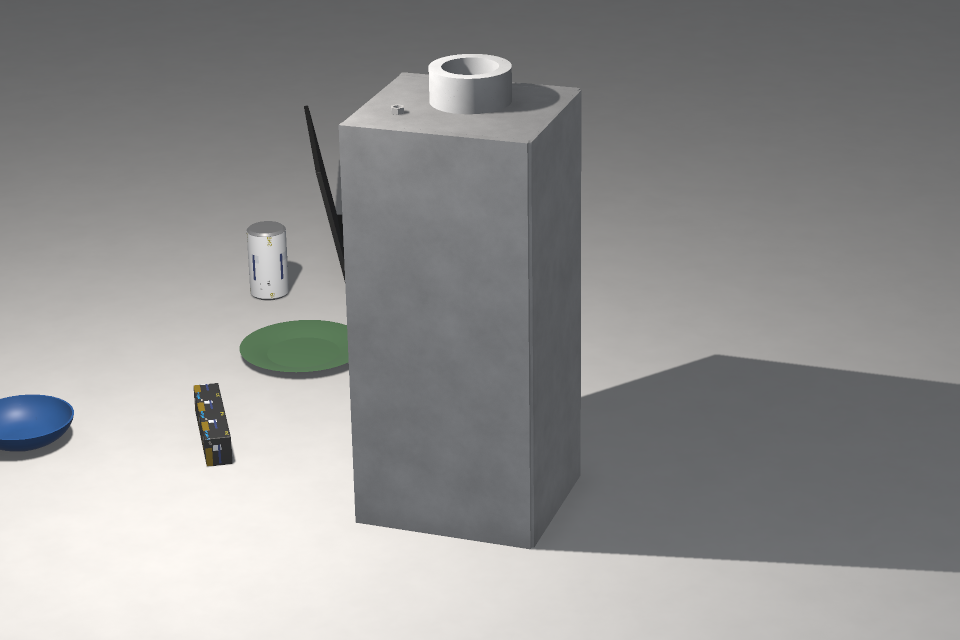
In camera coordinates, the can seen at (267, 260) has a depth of 3.85 metres.
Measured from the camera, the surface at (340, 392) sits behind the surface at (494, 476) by 0.49 metres.
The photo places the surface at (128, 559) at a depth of 3.08 metres.
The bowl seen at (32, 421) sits 3.46 metres from the camera.
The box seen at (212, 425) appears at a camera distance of 3.35 metres.
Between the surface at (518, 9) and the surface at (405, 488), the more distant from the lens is the surface at (518, 9).
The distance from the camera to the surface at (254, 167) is 4.50 metres.
